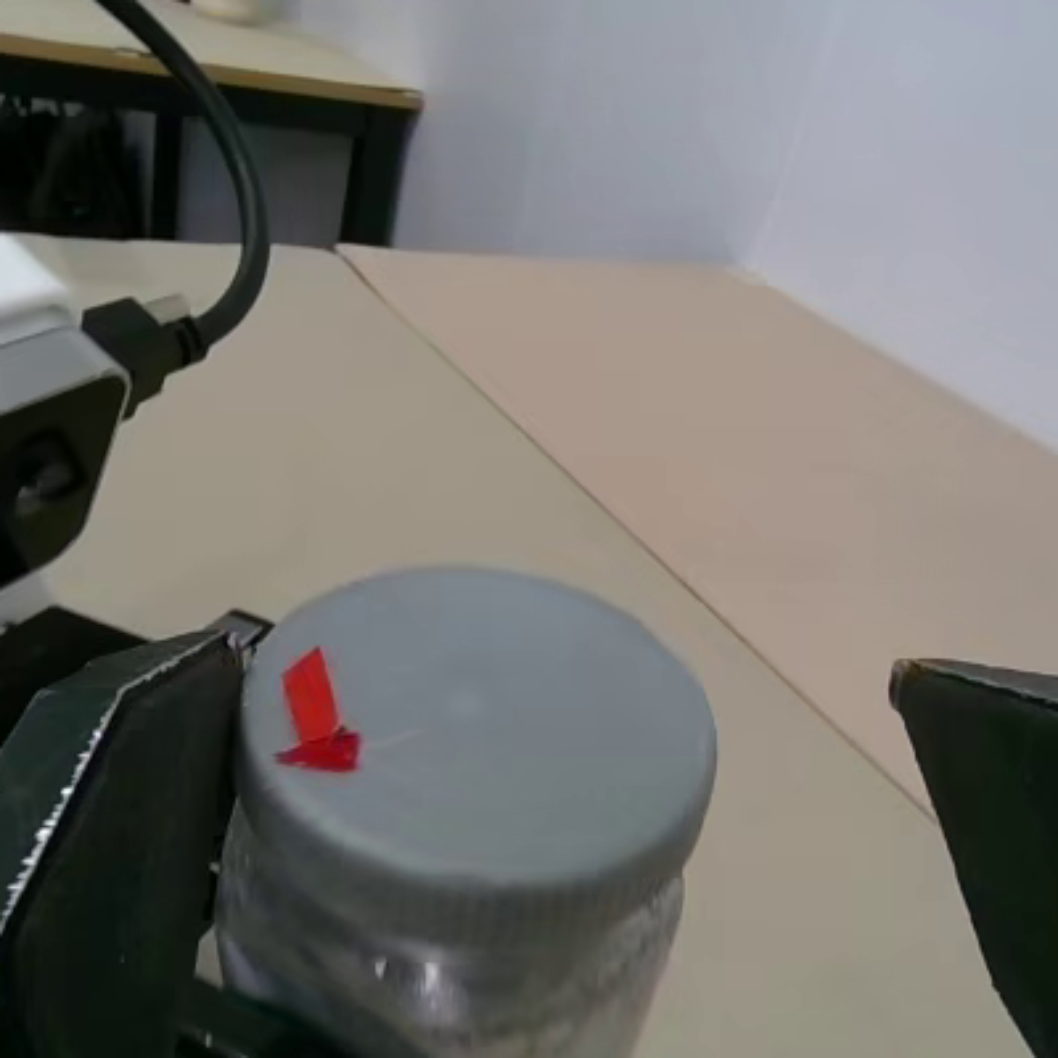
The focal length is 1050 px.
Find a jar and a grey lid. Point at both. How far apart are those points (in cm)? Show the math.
Jar: at (464, 900), depth ≈ 8.6 cm
Grey lid: at (527, 792), depth ≈ 9.3 cm
Gap in the image plane ≈ 0.9 cm
Depth gap = 9.3 - 8.6 = 0.7 cm
Distance = √(gap in the image plane² + depth gap²) = √(0.9² + 0.7²) = 1.1 cm
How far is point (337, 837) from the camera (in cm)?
8.7
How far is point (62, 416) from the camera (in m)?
0.138
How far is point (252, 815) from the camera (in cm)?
9.1
